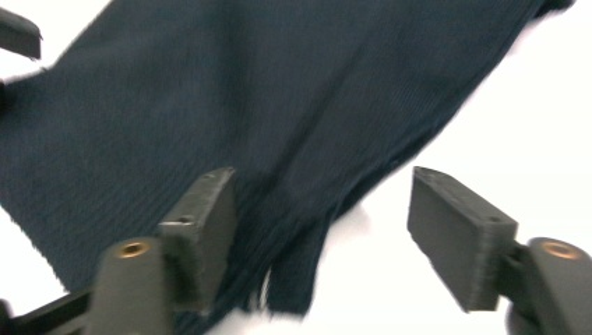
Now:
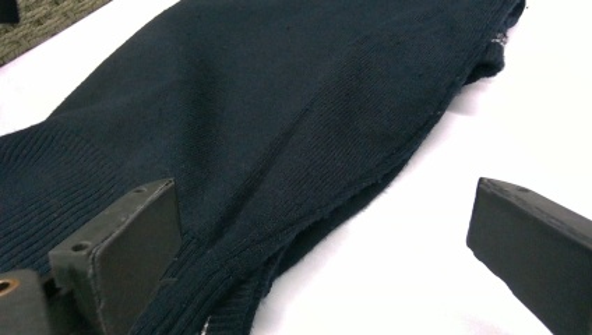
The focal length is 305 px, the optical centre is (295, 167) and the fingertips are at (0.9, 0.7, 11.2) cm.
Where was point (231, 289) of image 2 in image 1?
[297, 236]
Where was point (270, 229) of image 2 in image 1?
[332, 175]
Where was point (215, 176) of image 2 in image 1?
[260, 120]
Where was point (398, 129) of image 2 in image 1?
[458, 69]
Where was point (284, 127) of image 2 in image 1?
[333, 68]
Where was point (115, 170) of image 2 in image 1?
[143, 115]
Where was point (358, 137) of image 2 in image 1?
[416, 78]
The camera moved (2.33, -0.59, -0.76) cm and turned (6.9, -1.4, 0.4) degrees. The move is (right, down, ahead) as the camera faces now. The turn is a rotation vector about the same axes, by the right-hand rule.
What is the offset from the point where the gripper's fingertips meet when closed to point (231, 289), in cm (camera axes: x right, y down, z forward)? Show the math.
Same point in image 1: (297, 236)
Lens distortion: small
Corrected for the turn = (297, 236) rotated by (-6.9, 1.4, -0.4) degrees = (305, 276)
Parallax in x = 305 - 231 = 74 px
Pixels from centre = 305 - 295 = 10 px
Depth = (focal length × move right - pixels from centre × move ahead) / parallax = (305 × 2.33 - 10 × (-0.76)) / 74 = (710.65 - (-7.6)) / 74 = 718.25 / 74 = 9.7 cm
Right of the camera = (x - centre x) × depth / focal length = (231 - 295) × 9.7 / 305 = -2.0 cm
Down from the camera = (y - centre y) × depth / focal length = (289 - 167) × 9.7 / 305 = 3.9 cm
From the fingertips = (right, down, depth) - fingertips = (-2.0, 3.9, 9.7) - (0.9, 0.7, 11.2) = (-2.9, 3.2, -1.5) cm
Between the fingers? no
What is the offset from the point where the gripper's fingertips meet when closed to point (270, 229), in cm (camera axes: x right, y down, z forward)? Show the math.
Same point in image 1: (332, 175)
Lens distortion: small
Corrected for the turn = (332, 175) rotated by (-6.9, 1.4, -0.4) degrees = (340, 212)
Parallax in x = 340 - 270 = 70 px
Pixels from centre = 340 - 295 = 45 px
Depth = (focal length × move right - pixels from centre × move ahead) / parallax = (305 × 2.33 - 45 × (-0.76)) / 70 = (710.65 - (-34.2)) / 70 = 744.85 / 70 = 10.6 cm
Right of the camera = (x - centre x) × depth / focal length = (270 - 295) × 10.6 / 305 = -0.9 cm
Down from the camera = (y - centre y) × depth / focal length = (229 - 167) × 10.6 / 305 = 2.2 cm
From the fingertips = (right, down, depth) - fingertips = (-0.9, 2.2, 10.6) - (0.9, 0.7, 11.2) = (-1.8, 1.5, -0.6) cm
Between the fingers? maybe
